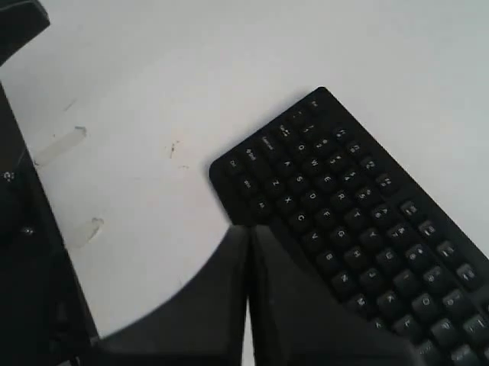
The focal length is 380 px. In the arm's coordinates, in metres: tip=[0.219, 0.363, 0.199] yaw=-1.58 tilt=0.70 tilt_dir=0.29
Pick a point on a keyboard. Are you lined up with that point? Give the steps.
Keyboard: at (359, 213)
Spot straight below the gripper: (299, 284)
Offset right in the picture: about 0.051 m
Offset up in the picture: about 0.054 m
Picture right, in the arm's axes = (cos(yaw), sin(yaw)) = (cos(-1.58), sin(-1.58)) = (-0.009, -1.000)
Picture up, in the arm's axes = (-sin(yaw), cos(yaw)) = (1.000, -0.009)
Move = offset right * picture right + offset up * picture up = 0.051 * (-0.009, -1.000) + 0.054 * (1.000, -0.009) = (0.054, -0.051) m
New position = tip + move = (0.219, 0.363) + (0.054, -0.051) = (0.273, 0.312) m
Length of the move = sqrt(0.054^2 + (-0.051)^2) = 0.074 m
Lined up (within 0.02 m)? 0.074 >= 0.02, so no
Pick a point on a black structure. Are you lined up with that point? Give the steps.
Black structure: at (30, 252)
Spot straight below the gripper: (299, 284)
Offset right in the picture: about -0.259 m
Offset up in the picture: about 0.027 m
Picture right, in the arm's axes = (cos(yaw), sin(yaw)) = (cos(-1.58), sin(-1.58)) = (-0.009, -1.000)
Picture up, in the arm's axes = (-sin(yaw), cos(yaw)) = (1.000, -0.009)
Move = offset right * picture right + offset up * picture up = -0.259 * (-0.009, -1.000) + 0.027 * (1.000, -0.009) = (0.029, 0.259) m
New position = tip + move = (0.219, 0.363) + (0.029, 0.259) = (0.248, 0.622) m
Length of the move = sqrt(0.029^2 + 0.259^2) = 0.261 m
Lined up (within 0.02 m)? 0.261 >= 0.02, so no
